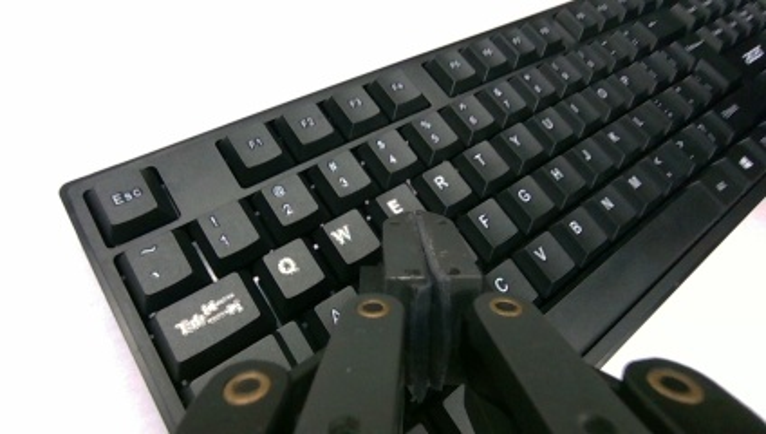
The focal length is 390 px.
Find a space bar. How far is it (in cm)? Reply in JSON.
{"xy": [598, 301], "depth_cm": 12.4}
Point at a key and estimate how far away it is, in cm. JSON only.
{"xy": [208, 324], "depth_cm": 9.7}
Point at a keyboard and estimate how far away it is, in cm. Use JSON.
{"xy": [506, 174], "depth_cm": 13.7}
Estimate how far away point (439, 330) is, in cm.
7.7
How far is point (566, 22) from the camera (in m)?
0.190
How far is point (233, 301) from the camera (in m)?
0.100
